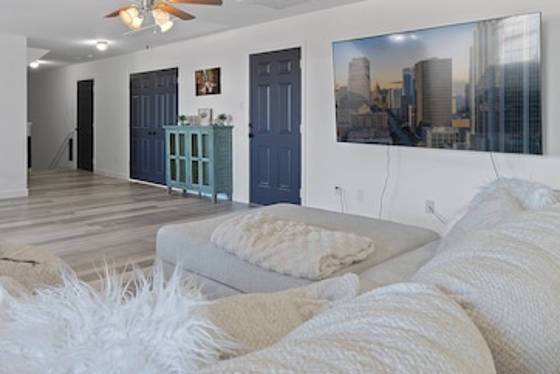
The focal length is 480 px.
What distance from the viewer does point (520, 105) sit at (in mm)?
3811

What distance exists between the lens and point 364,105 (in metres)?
4.67

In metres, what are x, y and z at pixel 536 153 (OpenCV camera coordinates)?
(1.83, -0.26, 3.82)

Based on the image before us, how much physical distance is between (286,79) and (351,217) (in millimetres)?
3013

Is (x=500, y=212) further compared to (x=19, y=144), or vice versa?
(x=19, y=144)

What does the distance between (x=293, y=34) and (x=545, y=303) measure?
5.24 metres

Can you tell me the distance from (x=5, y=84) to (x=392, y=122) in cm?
520

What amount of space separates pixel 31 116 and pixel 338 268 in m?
10.8

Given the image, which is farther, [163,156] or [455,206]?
[163,156]

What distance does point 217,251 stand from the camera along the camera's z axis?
8.41ft

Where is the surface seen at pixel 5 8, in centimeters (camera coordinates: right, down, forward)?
(-289, -188, 461)

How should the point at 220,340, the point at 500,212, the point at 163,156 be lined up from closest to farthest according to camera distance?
the point at 220,340 < the point at 500,212 < the point at 163,156

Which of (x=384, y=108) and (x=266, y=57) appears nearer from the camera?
(x=384, y=108)

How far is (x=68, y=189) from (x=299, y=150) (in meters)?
3.77

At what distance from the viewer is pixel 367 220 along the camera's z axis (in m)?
3.13

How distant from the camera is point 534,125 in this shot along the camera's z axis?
12.5 feet

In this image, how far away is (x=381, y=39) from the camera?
447cm

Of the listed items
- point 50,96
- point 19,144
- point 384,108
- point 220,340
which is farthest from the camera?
point 50,96

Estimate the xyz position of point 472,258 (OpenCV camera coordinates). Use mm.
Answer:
(313, 115, 873)

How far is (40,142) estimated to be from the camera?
417 inches

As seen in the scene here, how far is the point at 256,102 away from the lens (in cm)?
619

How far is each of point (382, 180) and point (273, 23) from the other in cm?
235

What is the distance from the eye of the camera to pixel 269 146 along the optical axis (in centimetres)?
611
